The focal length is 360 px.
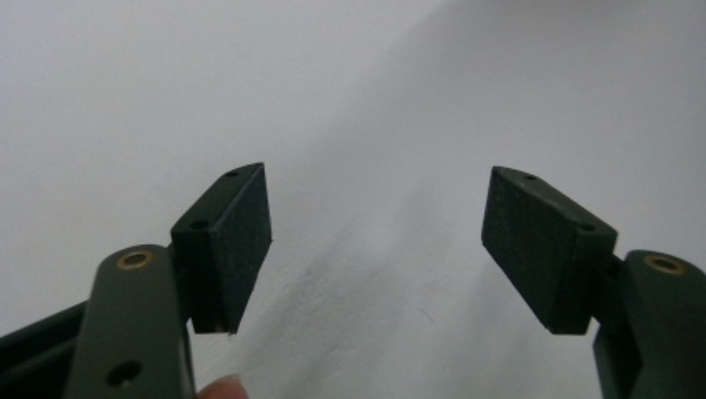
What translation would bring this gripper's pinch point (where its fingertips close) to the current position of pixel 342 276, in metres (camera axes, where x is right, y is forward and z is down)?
(-0.009, 0.021, 0.032)

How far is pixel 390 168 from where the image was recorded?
0.501 ft

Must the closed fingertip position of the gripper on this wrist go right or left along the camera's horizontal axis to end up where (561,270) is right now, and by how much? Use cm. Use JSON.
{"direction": "right", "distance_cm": 3.7}

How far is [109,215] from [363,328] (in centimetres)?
11.1

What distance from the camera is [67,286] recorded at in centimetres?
13.0

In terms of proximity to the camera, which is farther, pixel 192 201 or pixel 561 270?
pixel 192 201

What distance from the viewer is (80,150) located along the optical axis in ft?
0.54

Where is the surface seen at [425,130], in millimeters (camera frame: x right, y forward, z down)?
(33, 163, -31)

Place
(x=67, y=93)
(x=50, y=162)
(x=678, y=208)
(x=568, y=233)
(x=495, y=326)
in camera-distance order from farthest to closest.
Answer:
(x=67, y=93)
(x=50, y=162)
(x=678, y=208)
(x=495, y=326)
(x=568, y=233)

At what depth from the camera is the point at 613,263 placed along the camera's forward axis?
0.229 feet

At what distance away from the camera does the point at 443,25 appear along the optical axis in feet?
0.67

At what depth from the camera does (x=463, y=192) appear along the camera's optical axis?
0.477 ft

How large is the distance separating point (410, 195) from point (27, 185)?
0.16m

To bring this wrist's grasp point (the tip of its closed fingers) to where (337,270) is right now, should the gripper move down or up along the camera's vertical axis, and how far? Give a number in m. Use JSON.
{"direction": "down", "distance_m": 0.030}

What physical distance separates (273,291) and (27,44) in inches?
8.59

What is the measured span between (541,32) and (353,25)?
0.10 m

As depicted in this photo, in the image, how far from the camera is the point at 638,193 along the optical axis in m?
0.14

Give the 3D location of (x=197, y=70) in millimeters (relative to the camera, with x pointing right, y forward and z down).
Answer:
(-83, 191, -69)

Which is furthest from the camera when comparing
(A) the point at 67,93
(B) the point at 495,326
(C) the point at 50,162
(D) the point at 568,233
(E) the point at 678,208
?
(A) the point at 67,93

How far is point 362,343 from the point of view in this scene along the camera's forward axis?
11.6cm

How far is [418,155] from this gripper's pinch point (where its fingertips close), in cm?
5.6

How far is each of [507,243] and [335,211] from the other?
0.07 meters

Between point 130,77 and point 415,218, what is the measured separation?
0.17 meters

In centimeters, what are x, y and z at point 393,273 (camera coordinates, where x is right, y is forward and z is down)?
(1.4, 12.8, 2.6)

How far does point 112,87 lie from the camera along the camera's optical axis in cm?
18.6

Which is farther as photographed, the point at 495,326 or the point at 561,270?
the point at 495,326

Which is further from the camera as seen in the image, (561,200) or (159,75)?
(159,75)
